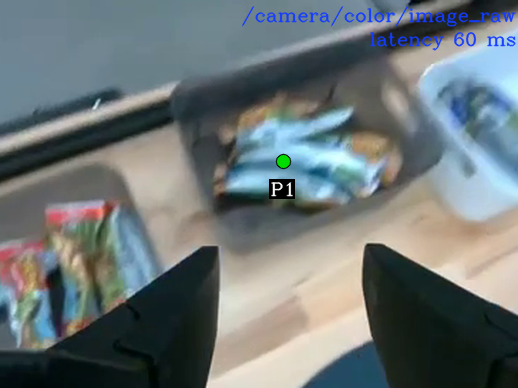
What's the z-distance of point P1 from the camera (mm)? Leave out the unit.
408
